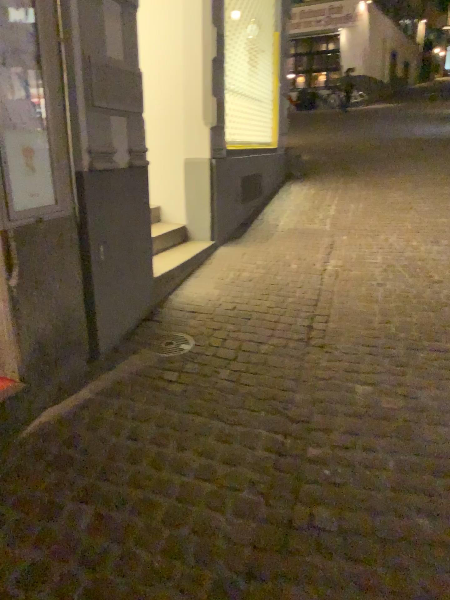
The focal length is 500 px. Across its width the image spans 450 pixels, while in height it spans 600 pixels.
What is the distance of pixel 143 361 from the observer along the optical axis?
8.87 feet

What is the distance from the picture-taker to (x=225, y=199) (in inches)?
184

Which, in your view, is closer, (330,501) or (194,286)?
(330,501)

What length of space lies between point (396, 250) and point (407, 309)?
1.24m

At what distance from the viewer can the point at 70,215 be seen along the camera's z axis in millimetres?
2357

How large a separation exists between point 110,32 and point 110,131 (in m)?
0.47

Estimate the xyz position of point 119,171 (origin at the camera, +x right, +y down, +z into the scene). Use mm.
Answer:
(-572, -669, 2715)

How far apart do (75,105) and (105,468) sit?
1.60 metres

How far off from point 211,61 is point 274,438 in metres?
3.29

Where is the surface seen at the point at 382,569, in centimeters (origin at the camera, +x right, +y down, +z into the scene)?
(48, 85, 152)

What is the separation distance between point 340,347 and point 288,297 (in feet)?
2.43

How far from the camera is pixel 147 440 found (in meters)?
2.08

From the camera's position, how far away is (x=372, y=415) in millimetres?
2260

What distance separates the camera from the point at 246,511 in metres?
1.76

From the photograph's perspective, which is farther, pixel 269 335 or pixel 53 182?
pixel 269 335

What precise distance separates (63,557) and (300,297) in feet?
7.68

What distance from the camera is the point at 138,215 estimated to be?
3.00 metres

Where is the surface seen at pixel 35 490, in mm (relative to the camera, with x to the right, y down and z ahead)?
(-695, 723, 1827)

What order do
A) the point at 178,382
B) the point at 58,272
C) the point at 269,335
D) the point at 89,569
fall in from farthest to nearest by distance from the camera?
the point at 269,335 → the point at 178,382 → the point at 58,272 → the point at 89,569

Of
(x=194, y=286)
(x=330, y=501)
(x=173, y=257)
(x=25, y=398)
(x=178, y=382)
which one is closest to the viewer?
(x=330, y=501)

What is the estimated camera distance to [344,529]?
167 cm

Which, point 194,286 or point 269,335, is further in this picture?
point 194,286

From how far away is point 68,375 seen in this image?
7.85 feet
